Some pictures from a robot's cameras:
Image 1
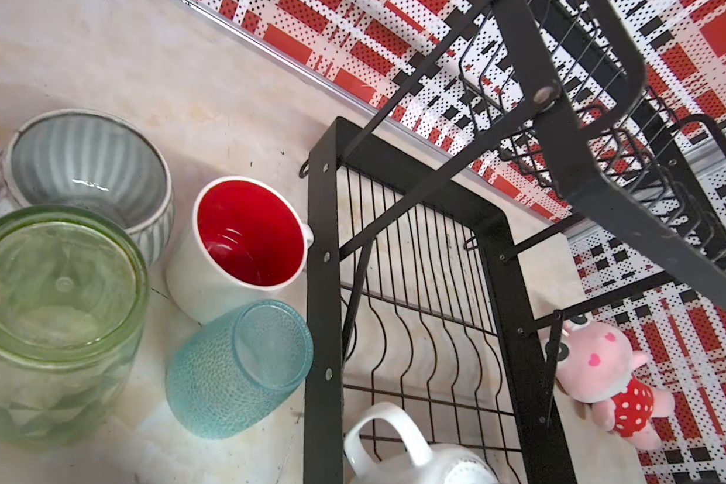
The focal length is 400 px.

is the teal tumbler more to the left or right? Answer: left
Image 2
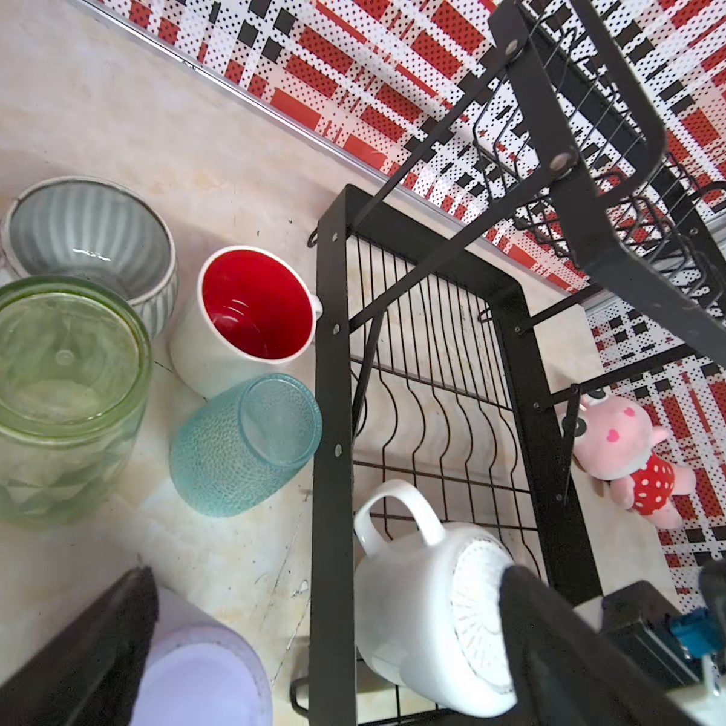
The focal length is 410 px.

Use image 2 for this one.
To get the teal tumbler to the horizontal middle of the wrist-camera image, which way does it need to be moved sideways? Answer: right
